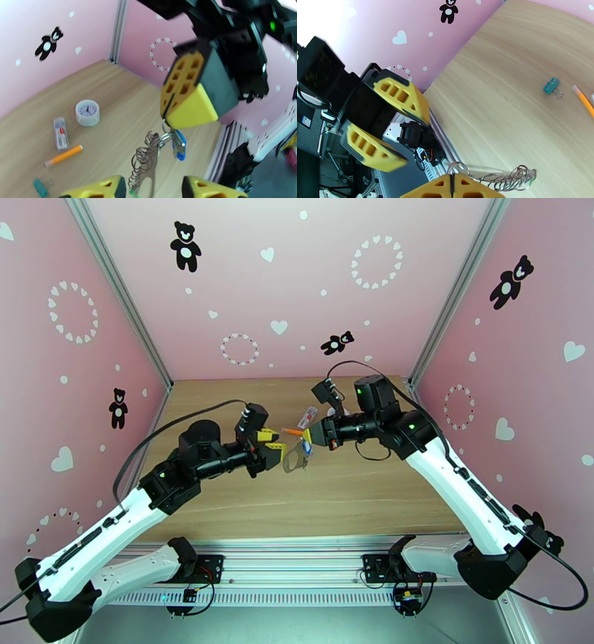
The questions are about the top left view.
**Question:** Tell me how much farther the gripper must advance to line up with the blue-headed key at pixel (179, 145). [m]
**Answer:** The fingertips would draw even with the blue-headed key at pixel (179, 145) after a forward move of 0.048m.

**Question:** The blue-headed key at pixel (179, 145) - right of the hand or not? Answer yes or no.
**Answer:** yes

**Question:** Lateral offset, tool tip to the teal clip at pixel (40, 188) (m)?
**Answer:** Laterally, the teal clip at pixel (40, 188) lies away from the gripper tips by 0.300m to the left.

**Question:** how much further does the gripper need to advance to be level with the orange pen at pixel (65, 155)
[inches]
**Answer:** Along the gripper's pointing direction, the orange pen at pixel (65, 155) lies ahead of the fingertips by 9.1in.

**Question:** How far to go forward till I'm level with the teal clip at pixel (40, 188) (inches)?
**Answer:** The approach depth from the fingertips to the teal clip at pixel (40, 188) is about 4.2in.

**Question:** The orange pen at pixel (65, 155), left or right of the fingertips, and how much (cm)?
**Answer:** Lining my fingers up with the orange pen at pixel (65, 155) takes a sideways move of 25.4cm to the left.

